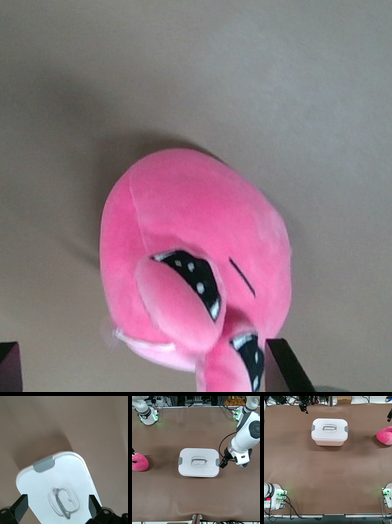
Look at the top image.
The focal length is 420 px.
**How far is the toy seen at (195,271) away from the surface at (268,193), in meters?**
Estimated: 0.17 meters.

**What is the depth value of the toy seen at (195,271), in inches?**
I'd estimate 10 inches.

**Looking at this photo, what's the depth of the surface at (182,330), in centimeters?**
23 centimeters from the camera.

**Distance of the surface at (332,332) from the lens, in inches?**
It's about 17 inches away.

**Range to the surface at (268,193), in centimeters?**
The camera is 39 centimeters from the surface at (268,193).

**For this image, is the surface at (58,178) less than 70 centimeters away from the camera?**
yes

